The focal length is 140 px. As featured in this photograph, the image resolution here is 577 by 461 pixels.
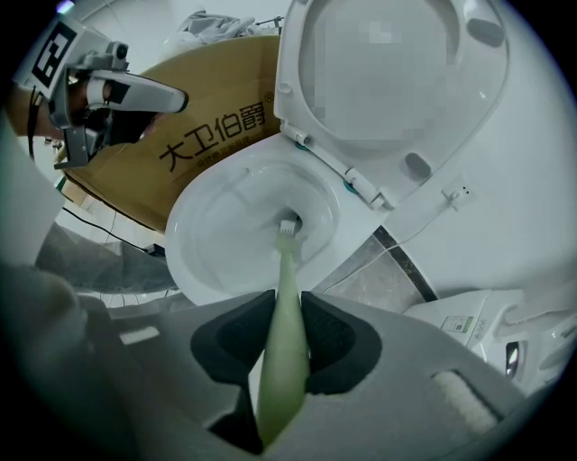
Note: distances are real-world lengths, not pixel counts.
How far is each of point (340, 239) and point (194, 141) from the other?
0.45 m

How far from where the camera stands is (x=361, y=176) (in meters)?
0.23

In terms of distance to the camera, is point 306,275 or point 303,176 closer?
point 306,275

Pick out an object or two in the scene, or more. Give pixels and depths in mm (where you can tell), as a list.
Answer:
- bowl [194, 244]: 281 mm
- pale green toilet brush handle [280, 334]

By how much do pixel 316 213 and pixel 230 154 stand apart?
1.129ft

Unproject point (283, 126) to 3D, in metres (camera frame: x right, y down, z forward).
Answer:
(-0.012, -0.251, 0.298)

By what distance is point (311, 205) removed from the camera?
0.38 metres

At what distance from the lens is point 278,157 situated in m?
0.33

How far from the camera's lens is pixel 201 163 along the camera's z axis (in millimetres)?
365

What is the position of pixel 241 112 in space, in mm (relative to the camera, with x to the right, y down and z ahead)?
(-138, -333, 320)

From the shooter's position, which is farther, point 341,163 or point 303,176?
point 303,176

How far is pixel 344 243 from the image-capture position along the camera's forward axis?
23.1cm

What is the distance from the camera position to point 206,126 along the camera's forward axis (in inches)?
11.55

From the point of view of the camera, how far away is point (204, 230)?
12.49 inches

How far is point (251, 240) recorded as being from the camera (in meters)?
0.40

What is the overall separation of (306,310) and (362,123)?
0.26 m

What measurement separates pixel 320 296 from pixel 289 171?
345mm

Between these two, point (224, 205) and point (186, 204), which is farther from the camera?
point (224, 205)
